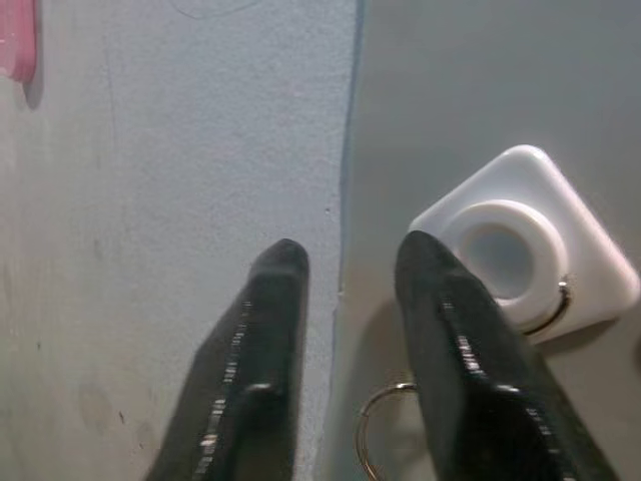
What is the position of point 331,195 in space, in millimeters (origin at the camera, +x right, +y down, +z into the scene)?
(3, -13, 128)

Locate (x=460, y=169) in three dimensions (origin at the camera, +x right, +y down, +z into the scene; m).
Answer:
(0.034, -0.016, 0.099)

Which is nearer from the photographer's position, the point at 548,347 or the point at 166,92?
the point at 548,347

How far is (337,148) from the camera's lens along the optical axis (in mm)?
125

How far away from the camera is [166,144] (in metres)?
0.20

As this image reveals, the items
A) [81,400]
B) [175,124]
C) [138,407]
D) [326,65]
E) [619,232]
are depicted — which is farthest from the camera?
[81,400]

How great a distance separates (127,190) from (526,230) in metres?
0.21

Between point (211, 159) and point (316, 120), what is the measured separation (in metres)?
0.06

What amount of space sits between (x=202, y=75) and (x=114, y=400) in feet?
0.73

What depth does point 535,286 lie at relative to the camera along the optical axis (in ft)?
0.27

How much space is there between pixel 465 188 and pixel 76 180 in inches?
11.06

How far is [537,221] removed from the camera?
0.275 ft

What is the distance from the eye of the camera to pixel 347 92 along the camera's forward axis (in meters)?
0.12

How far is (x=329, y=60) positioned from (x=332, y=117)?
18 mm

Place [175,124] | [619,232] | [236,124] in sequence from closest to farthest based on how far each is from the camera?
[619,232] < [236,124] < [175,124]

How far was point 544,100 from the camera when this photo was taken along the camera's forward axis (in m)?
0.09

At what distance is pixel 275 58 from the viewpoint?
14.3cm

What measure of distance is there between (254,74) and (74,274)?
242 mm

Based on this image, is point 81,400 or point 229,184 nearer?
point 229,184

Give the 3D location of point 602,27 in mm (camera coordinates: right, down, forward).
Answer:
(56, -41, 79)

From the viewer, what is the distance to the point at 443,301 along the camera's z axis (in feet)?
0.25

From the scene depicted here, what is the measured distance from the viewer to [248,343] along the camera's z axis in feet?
0.21

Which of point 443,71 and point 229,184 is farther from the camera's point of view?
point 229,184
